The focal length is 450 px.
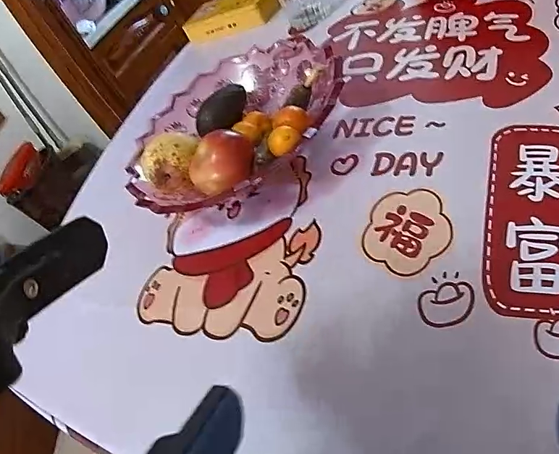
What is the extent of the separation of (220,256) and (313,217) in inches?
4.19

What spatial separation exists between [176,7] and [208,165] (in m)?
1.671

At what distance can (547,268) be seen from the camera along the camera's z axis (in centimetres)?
29.7

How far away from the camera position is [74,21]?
138.2cm

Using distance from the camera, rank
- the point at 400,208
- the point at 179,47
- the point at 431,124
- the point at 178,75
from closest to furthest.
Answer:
the point at 400,208 < the point at 431,124 < the point at 178,75 < the point at 179,47

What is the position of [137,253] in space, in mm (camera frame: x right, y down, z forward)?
(-179, 28, 533)

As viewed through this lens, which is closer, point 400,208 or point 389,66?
point 400,208

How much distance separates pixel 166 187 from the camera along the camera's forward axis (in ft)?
1.548

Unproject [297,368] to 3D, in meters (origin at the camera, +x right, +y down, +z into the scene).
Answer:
(0.012, 0.115, 0.349)

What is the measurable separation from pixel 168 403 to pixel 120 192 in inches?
14.01

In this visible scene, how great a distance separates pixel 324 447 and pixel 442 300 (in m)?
0.146

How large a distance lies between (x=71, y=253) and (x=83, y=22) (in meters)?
1.602

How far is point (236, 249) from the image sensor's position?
458mm

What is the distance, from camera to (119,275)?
52.7 cm

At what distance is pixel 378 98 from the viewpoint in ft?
1.654

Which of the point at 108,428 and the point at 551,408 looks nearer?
the point at 551,408

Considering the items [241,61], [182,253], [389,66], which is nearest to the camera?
[182,253]

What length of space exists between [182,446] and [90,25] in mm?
1672

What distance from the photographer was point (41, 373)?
508 mm

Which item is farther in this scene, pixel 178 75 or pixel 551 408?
pixel 178 75

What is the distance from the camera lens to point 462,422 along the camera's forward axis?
0.870 ft

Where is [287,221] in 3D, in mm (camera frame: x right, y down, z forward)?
(8, -6, 448)

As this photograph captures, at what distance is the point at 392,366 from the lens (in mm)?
313
